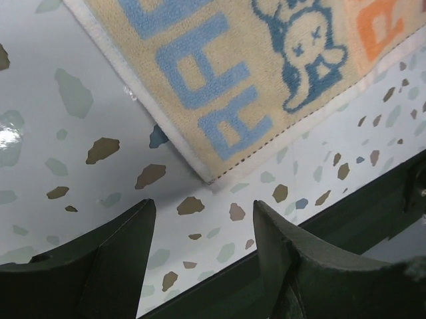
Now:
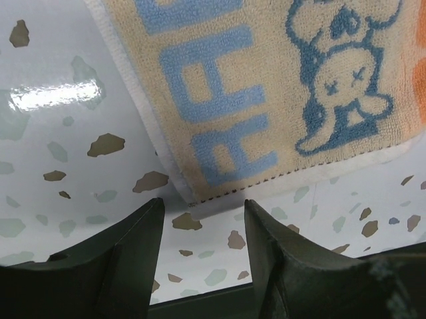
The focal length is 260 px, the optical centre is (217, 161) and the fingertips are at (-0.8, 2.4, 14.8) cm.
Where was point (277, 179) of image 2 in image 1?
[275, 140]
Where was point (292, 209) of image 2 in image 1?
[278, 170]
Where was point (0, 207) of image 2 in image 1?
[8, 238]
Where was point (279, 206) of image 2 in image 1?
[267, 170]
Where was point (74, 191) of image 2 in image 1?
[79, 203]
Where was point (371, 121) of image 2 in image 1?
[336, 70]
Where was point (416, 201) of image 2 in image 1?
[373, 137]
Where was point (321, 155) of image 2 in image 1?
[305, 108]
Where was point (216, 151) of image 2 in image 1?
[221, 128]
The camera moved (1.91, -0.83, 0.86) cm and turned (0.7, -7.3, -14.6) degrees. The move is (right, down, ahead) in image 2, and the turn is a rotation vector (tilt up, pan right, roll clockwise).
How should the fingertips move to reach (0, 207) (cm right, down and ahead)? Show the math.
Match in image 1: (8, 238)
Lens distortion: small
Corrected for the turn = (8, 238) rotated by (-0.7, 7.3, 14.6) degrees = (46, 188)
Parallax in x = 46 - 0 = 46 px
Pixels from centre = 46 - 217 = -171 px
Depth = (focal length * move right - pixels from centre * move ahead) / parallax = (260 * 1.91 - (-171) * 0.86) / 46 = (496.6 - (-147.06)) / 46 = 643.66 / 46 = 14.0 cm
Right of the camera = (x - centre x) * depth / focal length = (0 - 217) * 14.0 / 260 = -11.7 cm
Down from the camera = (y - centre y) * depth / focal length = (207 - 161) * 14.0 / 260 = 2.5 cm
Offset = (right, down, depth) - fingertips = (-11.7, 2.5, 14.0) - (-0.8, 2.4, 14.8) = (-10.9, 0.1, -0.8) cm
Between the fingers? no
